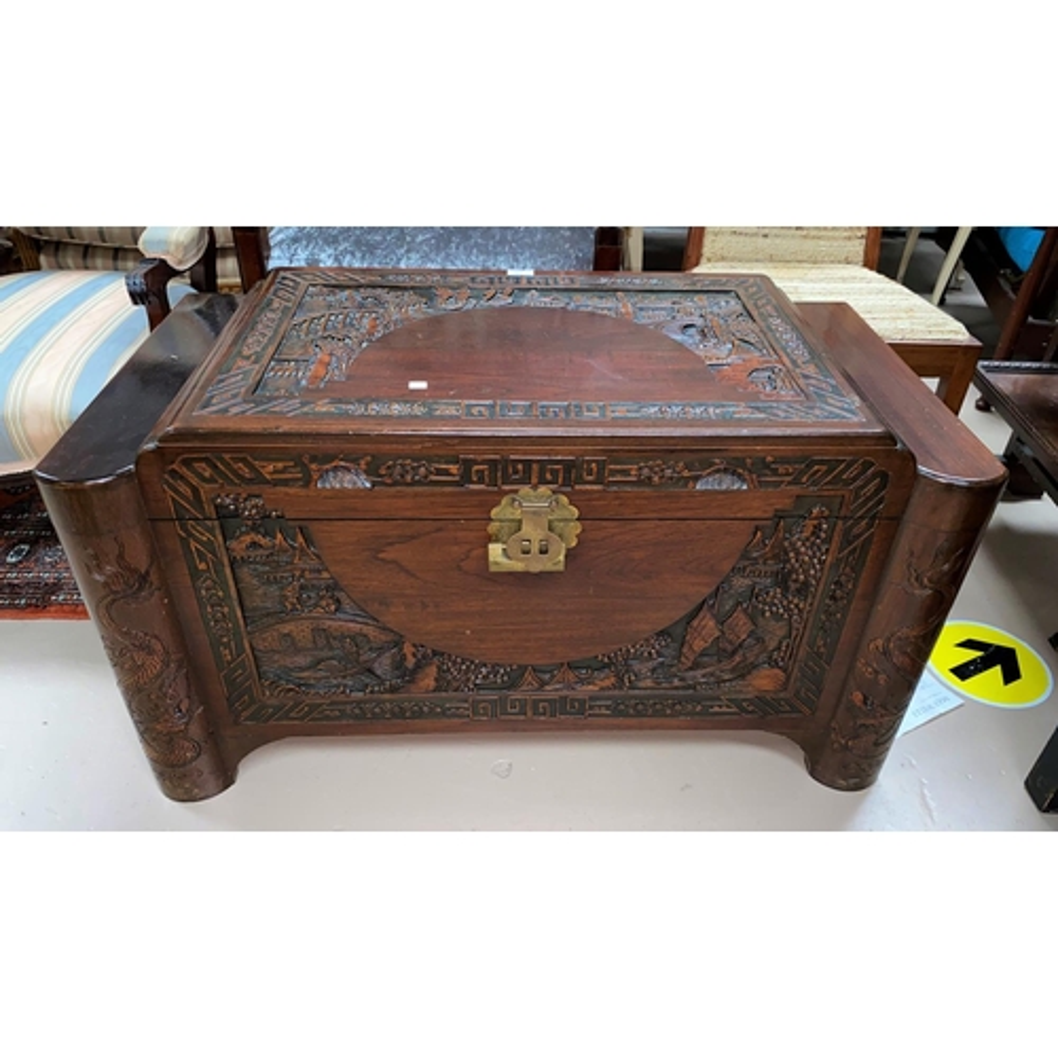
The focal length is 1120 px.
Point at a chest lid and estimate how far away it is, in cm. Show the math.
Position in the image: (517, 358)
Endpoints: (212, 358), (853, 390)
Apparent span = √((853 - 212)² + (390 - 358)²) = 642 px
Physical span ≈ 71.9 cm
Depth = focal length × physical span / apparent span = 1120 × 71.9 / 642 = 125.4 cm
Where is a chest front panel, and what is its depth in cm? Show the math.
Position in the image: (523, 642)
Endpoints: (193, 585), (872, 578)
Apparent span = √((872 - 193)² + (585 - 578)²) = 679 px
Physical span ≈ 73.3 cm
Depth = focal length × physical span / apparent span = 1120 × 73.3 / 679 = 120.9 cm
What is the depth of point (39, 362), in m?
1.474
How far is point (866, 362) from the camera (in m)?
1.313
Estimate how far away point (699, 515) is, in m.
1.160
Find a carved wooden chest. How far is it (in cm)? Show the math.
Position in the image: (523, 515)
Endpoints: (58, 523), (989, 515)
Apparent span = √((989 - 58)² + (523 - 515)²) = 931 px
Physical span ≈ 100.3 cm
Depth = focal length × physical span / apparent span = 1120 × 100.3 / 931 = 120.7 cm
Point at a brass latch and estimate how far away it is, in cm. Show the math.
Position in the image: (532, 532)
Endpoints: (489, 566), (572, 504)
Apparent span = √((572 - 489)² + (566 - 504)²) = 104 px
Physical span ≈ 10.7 cm
Depth = focal length × physical span / apparent span = 1120 × 10.7 / 104 = 115.2 cm
